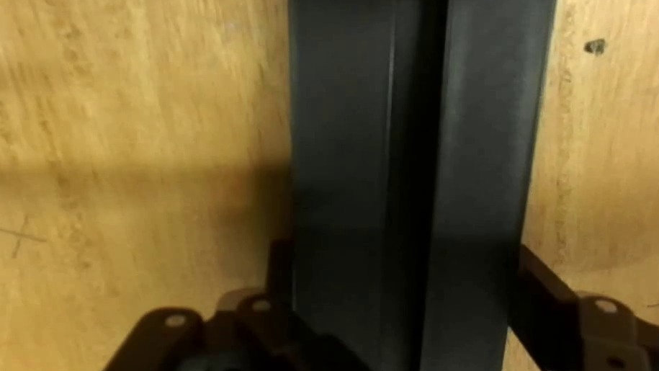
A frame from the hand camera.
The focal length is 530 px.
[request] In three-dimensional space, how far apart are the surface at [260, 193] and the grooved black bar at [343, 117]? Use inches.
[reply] It's about 1.5 inches.
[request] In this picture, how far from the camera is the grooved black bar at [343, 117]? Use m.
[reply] 0.135 metres or so.
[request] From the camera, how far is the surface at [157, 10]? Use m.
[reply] Its depth is about 0.136 metres.
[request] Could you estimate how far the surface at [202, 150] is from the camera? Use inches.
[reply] It's roughly 5.9 inches from the lens.
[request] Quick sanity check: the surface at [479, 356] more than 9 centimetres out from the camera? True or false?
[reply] True.
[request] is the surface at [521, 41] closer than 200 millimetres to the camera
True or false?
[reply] True.
